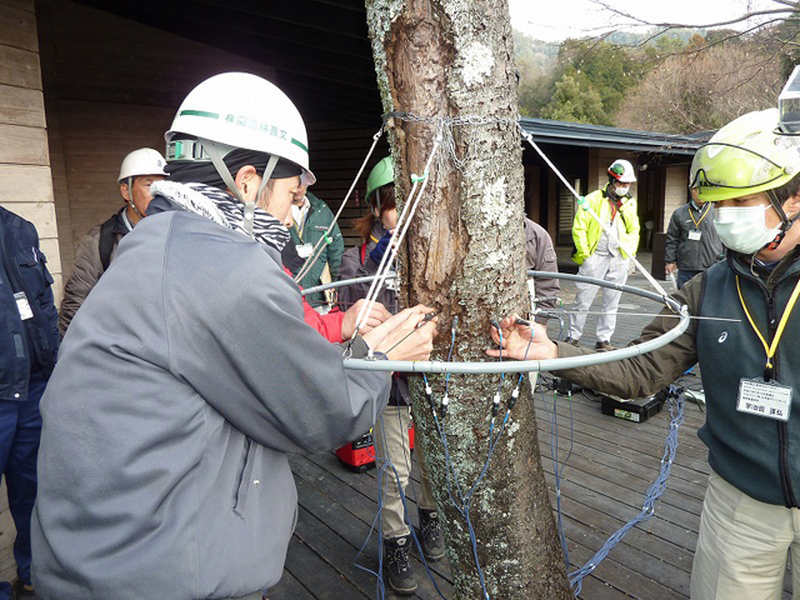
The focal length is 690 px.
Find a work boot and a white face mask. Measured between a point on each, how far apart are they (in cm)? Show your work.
Work boot: at (399, 565), depth ≈ 216.2 cm
White face mask: at (744, 228), depth ≈ 146.1 cm
Offset across the image ≈ 123.2 cm
Depth offset = 216.2 - 146.1 = 70.1 cm
Straight-line distance = sqrt(offset across the image^2 + depth offset^2) = sqrt(123.2^2 + 70.1^2) = 141.7 cm
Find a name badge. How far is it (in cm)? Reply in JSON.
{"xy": [764, 399], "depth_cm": 143.4}
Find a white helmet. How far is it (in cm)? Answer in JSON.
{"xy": [239, 121], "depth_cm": 125.5}
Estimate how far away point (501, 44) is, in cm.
130.9
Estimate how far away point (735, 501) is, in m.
1.519
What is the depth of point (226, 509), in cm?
113.1
